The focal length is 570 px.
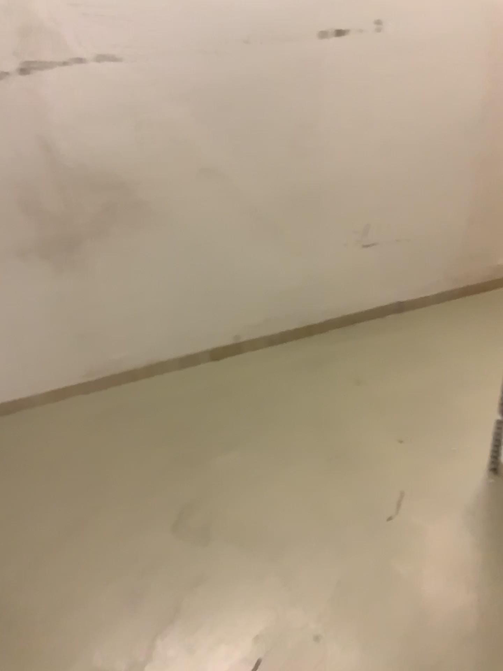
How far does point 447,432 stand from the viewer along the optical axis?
6.95 ft

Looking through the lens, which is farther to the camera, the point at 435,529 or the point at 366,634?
the point at 435,529

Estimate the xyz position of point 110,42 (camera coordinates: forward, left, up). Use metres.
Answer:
(2.00, 0.50, 1.01)

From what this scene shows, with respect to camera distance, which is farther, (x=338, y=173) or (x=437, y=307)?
(x=437, y=307)

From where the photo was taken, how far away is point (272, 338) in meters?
2.81

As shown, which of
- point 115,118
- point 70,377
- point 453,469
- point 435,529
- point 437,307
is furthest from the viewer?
point 437,307

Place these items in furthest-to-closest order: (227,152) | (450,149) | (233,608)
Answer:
(450,149)
(227,152)
(233,608)

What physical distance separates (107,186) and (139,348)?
74 centimetres

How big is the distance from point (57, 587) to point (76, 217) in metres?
1.32

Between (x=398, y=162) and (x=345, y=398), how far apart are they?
1.13m

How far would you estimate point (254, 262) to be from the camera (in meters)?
2.59

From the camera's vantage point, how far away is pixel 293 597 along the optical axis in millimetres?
1590

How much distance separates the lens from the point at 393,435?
2.14 m

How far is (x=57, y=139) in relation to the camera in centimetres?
207

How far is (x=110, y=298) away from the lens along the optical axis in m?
2.42

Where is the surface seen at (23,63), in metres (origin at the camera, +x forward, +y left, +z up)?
(1.94, 0.78, 0.91)

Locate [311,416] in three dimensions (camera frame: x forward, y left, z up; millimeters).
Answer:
(2287, -248, -357)

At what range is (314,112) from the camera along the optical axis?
2.38 m

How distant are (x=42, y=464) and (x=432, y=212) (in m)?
2.12

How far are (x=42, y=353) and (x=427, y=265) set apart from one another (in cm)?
193

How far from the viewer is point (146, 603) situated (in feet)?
5.32

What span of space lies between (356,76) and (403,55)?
23 centimetres
